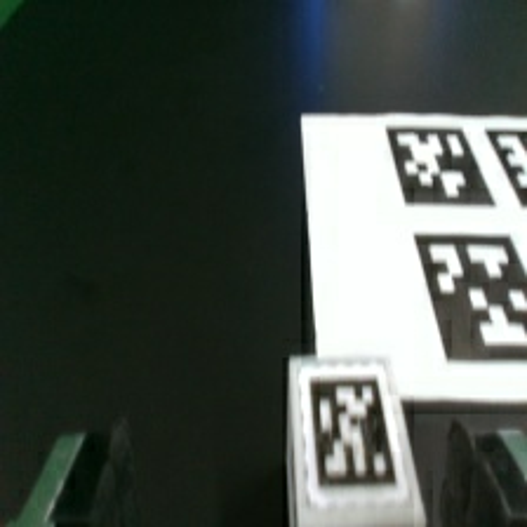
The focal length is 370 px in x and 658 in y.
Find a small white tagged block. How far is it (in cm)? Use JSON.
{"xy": [349, 464], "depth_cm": 9.5}
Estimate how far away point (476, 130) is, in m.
0.23
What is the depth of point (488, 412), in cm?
13.8
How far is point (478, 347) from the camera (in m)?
0.15
